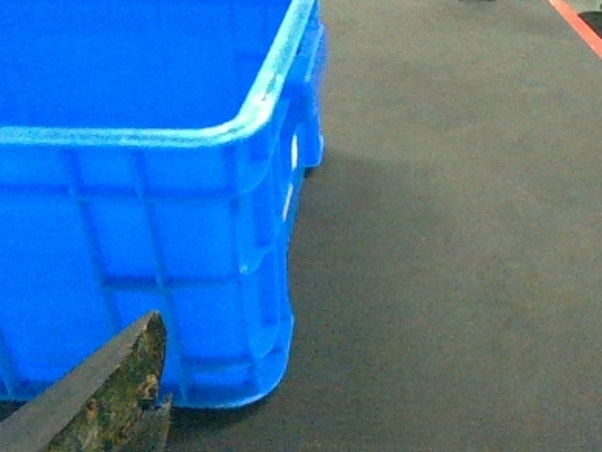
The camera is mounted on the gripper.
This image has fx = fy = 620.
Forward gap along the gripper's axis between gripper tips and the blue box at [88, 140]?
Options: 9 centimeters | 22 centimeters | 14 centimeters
14 centimeters
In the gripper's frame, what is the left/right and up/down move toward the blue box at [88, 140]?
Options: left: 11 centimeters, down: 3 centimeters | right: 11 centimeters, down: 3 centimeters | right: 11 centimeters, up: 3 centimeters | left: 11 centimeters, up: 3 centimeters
left: 11 centimeters, down: 3 centimeters
